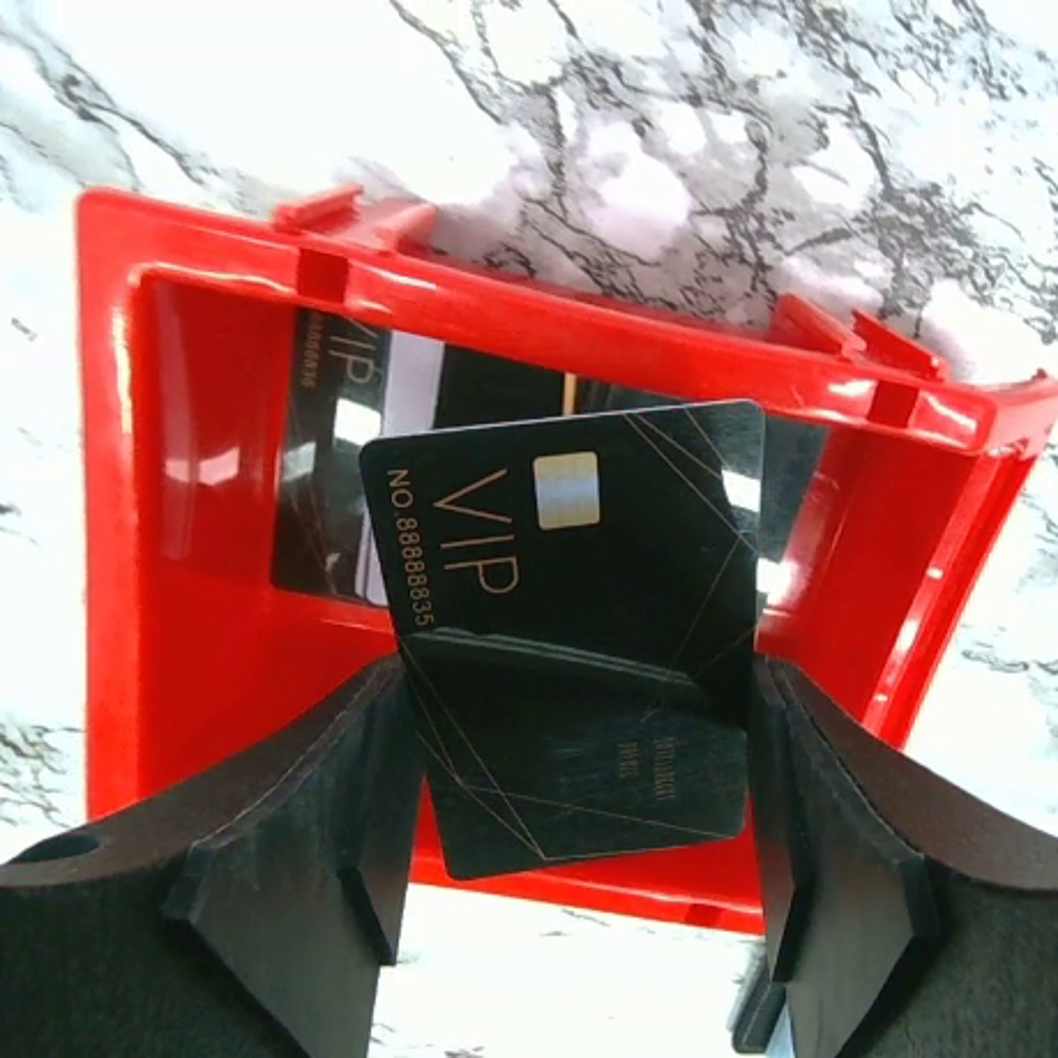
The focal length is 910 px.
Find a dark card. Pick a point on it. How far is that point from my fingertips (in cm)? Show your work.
Where the fingertips would meet: at (586, 679), depth ≈ 14.9 cm
Dark card: at (565, 558), depth ≈ 13.0 cm
Forward = object depth - fingertip depth = 13.0 - 14.9 = -1.9 cm
Right of the fingertips ≈ -0.2 cm
Down from the fingertips ≈ -2.0 cm
Straight-line distance = √(forward² + right² + down²) = √((-1.9)² + (-0.2)² + (-2.0)²) = 2.8 cm
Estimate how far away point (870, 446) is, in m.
0.223
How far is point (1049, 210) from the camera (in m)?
0.206
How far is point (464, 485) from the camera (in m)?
0.124
